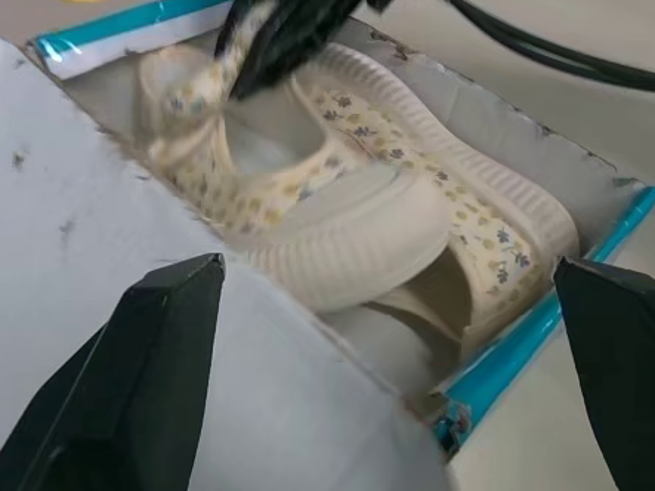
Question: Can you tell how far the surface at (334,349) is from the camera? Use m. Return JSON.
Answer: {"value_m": 0.147}

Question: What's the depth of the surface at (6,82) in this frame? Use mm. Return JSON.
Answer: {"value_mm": 219}

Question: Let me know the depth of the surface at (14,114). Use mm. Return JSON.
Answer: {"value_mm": 214}

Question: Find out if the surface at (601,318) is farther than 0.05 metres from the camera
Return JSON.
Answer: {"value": true}

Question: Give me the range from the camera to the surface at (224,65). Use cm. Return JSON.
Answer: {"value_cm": 24.0}

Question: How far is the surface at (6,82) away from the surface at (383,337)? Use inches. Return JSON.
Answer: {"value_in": 7.1}

